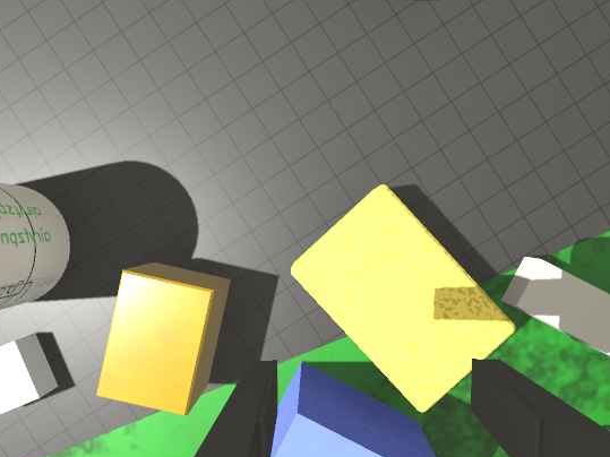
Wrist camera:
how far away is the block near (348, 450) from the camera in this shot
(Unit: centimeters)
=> Maybe 15.8 centimeters.
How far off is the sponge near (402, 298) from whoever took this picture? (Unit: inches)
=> 7.4 inches or so.
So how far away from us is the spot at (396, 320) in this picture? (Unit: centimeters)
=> Estimated at 18.9 centimeters.
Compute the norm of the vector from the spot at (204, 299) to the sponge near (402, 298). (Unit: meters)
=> Roughly 0.105 meters.
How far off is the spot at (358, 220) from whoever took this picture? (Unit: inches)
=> Approximately 7.4 inches.
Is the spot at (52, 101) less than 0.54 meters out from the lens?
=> yes
